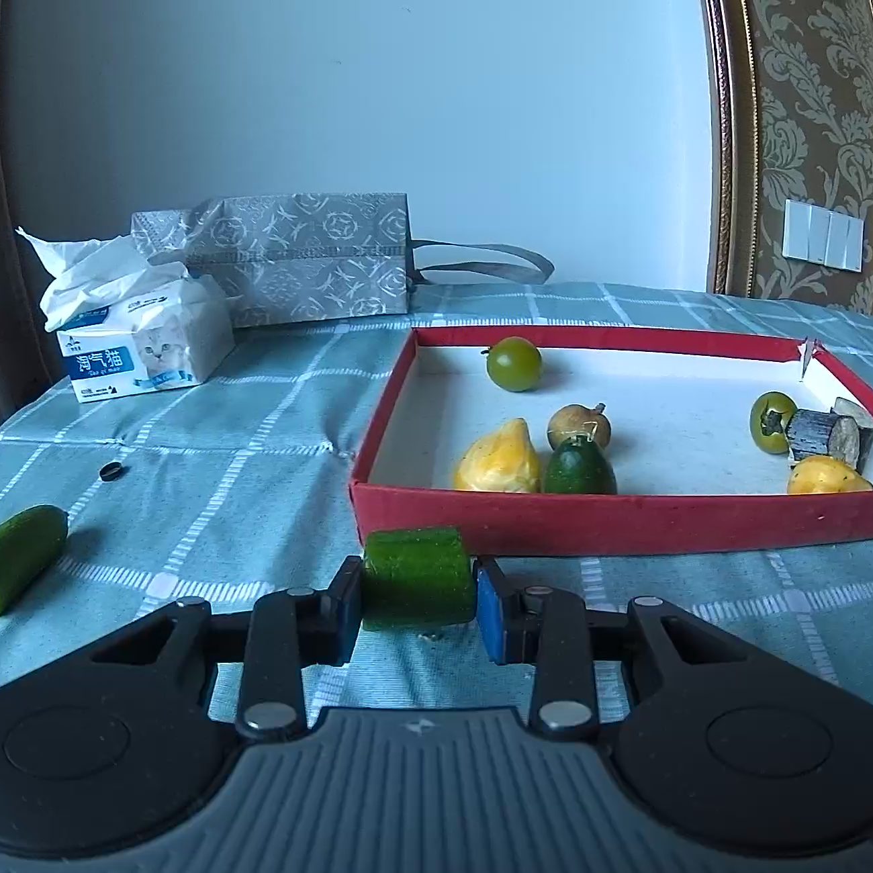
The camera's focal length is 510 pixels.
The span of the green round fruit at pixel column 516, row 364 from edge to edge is 34 mm.
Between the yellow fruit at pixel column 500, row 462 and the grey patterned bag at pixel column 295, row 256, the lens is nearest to the yellow fruit.
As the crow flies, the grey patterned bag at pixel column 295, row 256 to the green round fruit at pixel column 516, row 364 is 267 mm.
